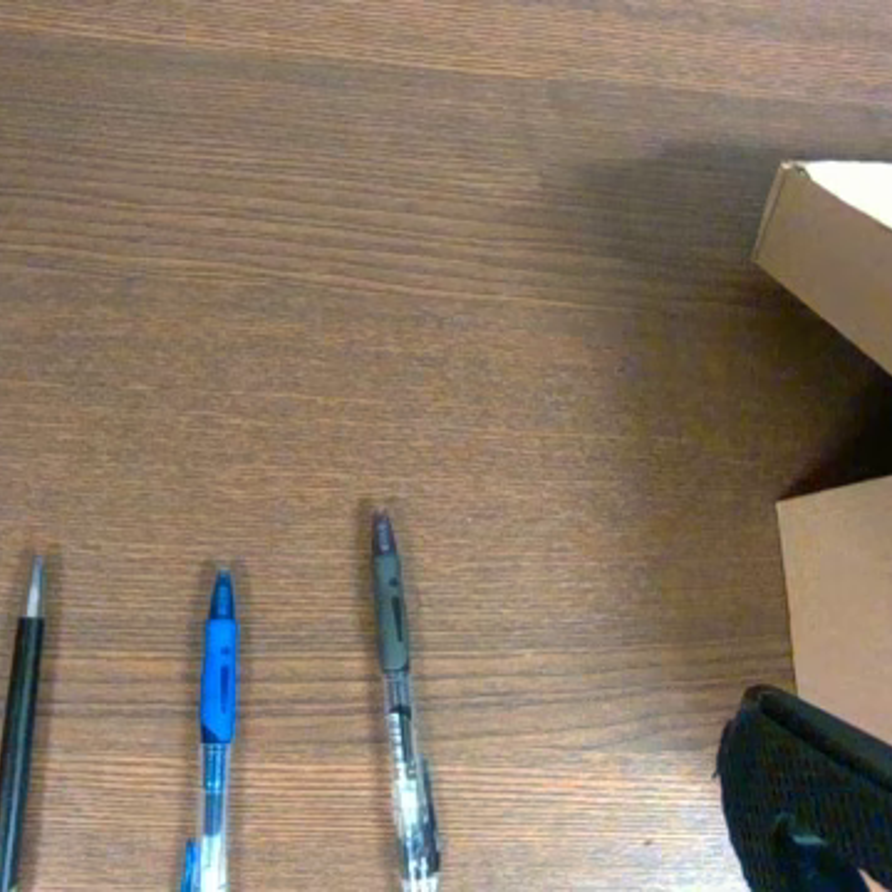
> Give the two-axis move, ignoring depth, that centers the gripper on the grey pen at <412, 771>.
2.3cm to the right and 15.1cm down.
> Estimate the distance between the fingertips and the blue pen at <221, 657>.
18.8cm.
> Is the separation between the black pen at <1, 851> and the tool tip below 10cm?
No.
> After going 8cm forward, am I still short of the grey pen at <412, 771>?
Yes.
